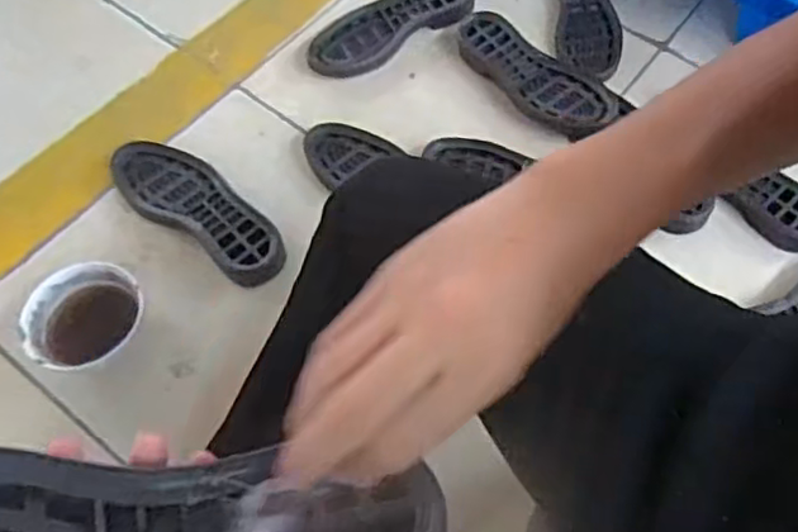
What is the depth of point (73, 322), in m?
0.772
